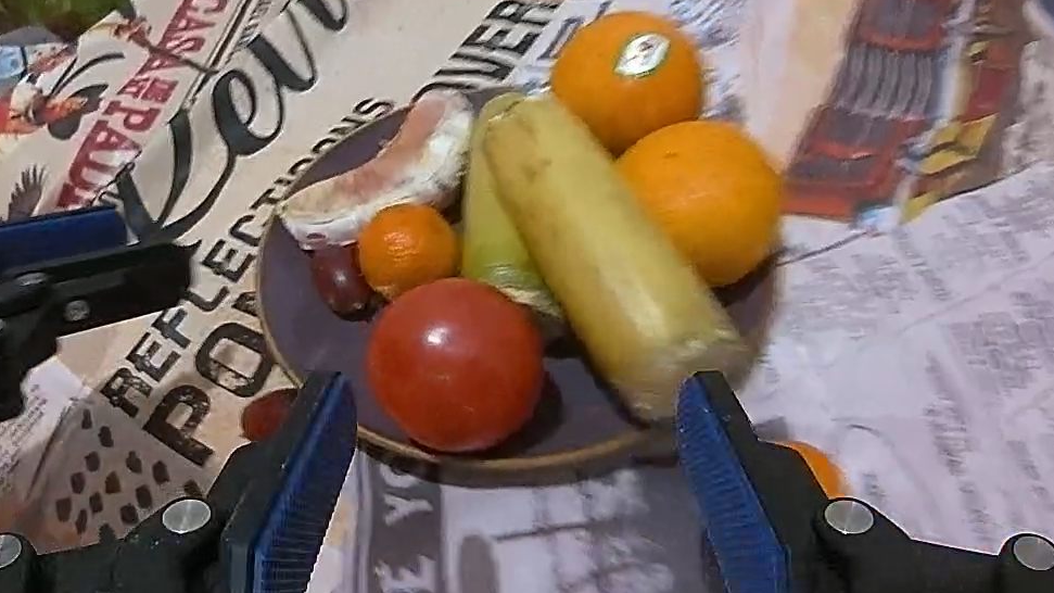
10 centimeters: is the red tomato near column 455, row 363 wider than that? no
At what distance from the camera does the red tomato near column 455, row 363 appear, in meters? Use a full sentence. The camera is separated from the red tomato near column 455, row 363 by 0.169 meters.
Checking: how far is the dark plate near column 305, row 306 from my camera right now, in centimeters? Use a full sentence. Seen from the camera, the dark plate near column 305, row 306 lies at a depth of 23.6 centimeters.
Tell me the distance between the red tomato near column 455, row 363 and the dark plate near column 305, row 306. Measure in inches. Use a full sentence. The estimated distance from the dark plate near column 305, row 306 to the red tomato near column 455, row 363 is 3.6 inches.
